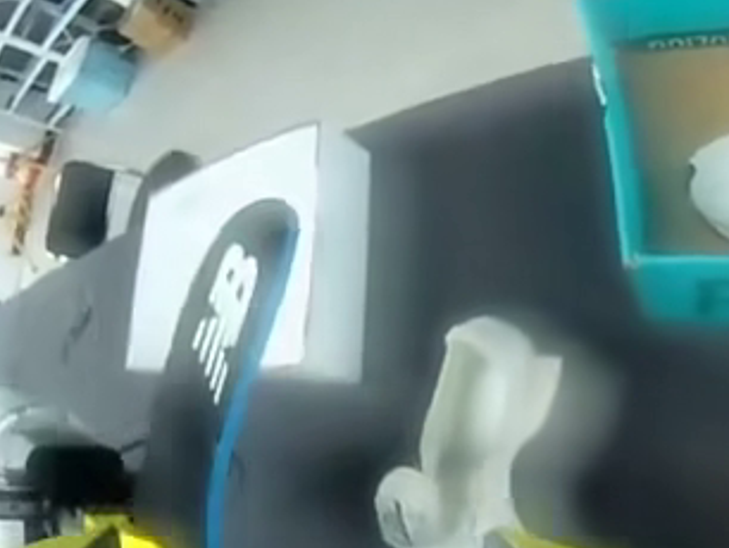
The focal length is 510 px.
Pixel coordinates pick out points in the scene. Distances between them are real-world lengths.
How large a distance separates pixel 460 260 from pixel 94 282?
0.94 metres

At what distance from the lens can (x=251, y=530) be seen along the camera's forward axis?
23.86 inches

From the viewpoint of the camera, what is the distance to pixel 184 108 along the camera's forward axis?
263.6 cm

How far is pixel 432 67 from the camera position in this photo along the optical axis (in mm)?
1645

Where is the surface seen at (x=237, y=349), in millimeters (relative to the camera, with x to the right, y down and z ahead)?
(-44, 25, 168)

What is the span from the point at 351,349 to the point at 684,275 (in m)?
0.37

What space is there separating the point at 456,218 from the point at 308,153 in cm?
18.1

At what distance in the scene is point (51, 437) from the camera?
259 millimetres

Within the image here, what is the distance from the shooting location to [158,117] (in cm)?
282.6

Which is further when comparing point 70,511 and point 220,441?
point 70,511

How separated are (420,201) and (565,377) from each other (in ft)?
0.85

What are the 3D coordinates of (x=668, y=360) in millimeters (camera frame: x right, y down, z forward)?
(269, 65, 379)

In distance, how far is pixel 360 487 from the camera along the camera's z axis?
527 mm

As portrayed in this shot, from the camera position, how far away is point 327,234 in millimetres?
553

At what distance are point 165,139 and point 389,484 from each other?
276.4 cm

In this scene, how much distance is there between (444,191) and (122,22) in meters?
3.16

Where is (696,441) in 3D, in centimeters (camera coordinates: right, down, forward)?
(28.9, 12.8, 34.4)

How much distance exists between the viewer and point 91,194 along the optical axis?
1.38m

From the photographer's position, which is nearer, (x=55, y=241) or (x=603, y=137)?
(x=603, y=137)

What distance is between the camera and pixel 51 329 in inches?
48.68

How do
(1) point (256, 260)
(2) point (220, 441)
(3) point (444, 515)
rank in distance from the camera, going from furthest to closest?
(3) point (444, 515), (1) point (256, 260), (2) point (220, 441)

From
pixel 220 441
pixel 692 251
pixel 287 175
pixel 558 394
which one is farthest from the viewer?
pixel 287 175

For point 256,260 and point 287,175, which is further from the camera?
point 287,175
